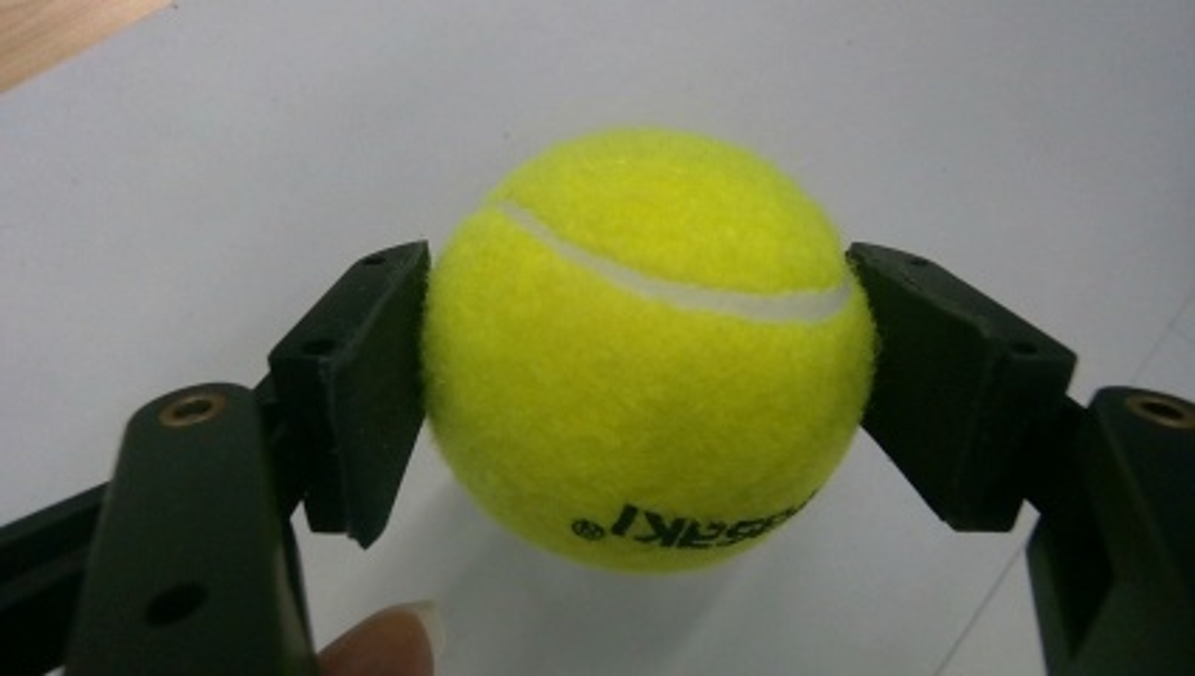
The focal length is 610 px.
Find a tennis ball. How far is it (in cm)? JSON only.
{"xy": [649, 319], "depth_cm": 7.8}
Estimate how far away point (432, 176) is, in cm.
18.4
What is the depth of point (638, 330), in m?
0.078
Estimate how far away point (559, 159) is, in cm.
9.3
